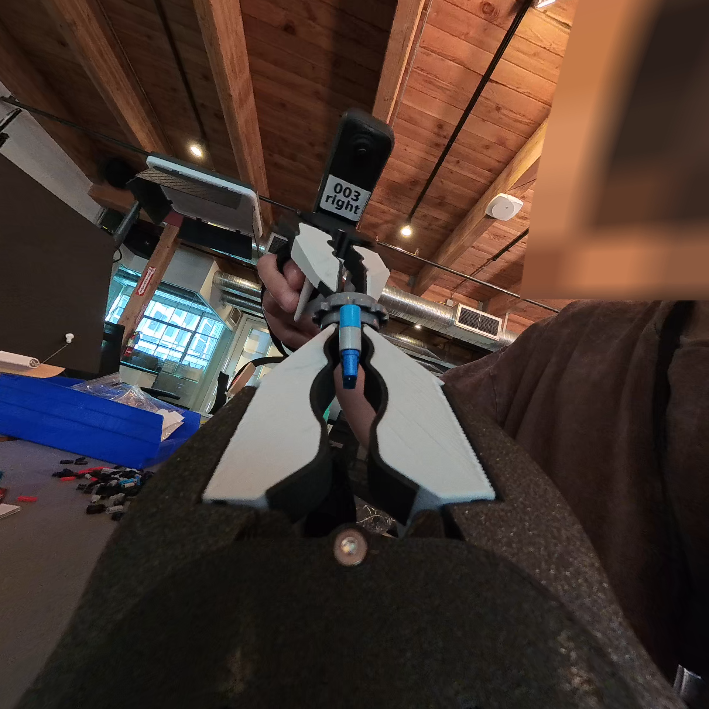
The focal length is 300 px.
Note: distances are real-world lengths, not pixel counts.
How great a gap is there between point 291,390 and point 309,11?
303.9 cm

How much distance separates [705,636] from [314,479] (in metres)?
0.271

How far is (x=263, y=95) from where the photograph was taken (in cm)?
266.6

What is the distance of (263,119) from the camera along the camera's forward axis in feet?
9.517

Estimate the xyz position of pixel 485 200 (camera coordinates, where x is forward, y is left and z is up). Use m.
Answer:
(2.877, -1.263, 1.488)

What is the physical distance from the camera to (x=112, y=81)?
2718 mm

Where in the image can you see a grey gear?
[329, 304]

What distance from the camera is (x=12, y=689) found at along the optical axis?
0.518ft

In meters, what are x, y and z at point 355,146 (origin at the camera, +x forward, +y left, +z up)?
(0.231, -0.001, 0.162)

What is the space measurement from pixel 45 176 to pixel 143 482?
5.272 meters

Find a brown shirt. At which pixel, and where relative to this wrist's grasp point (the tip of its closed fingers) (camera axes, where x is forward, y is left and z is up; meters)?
(598, 460), offset (0.098, -0.205, -0.104)

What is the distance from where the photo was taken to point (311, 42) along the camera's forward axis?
217.9cm

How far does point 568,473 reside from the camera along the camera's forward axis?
26.5 cm

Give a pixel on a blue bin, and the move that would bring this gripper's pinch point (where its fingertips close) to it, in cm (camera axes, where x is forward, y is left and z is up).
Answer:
(76, 422), offset (36.7, 48.4, -13.3)

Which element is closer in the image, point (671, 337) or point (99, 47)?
point (671, 337)

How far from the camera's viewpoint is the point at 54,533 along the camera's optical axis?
29.2 cm

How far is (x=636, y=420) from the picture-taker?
0.239 meters

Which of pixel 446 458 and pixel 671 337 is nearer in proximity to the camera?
pixel 446 458

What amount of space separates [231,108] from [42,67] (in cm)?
245.8

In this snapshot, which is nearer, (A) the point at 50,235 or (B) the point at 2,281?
(B) the point at 2,281
